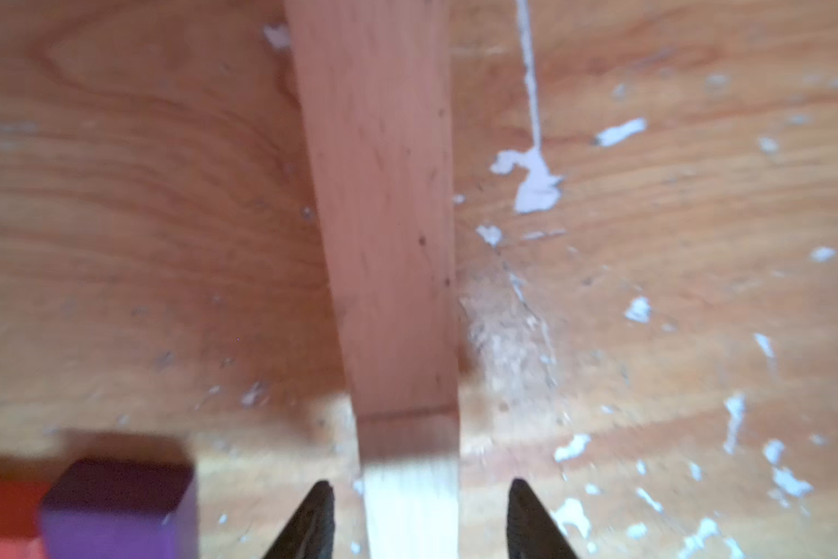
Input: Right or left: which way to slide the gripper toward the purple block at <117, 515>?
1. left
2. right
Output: 1. left
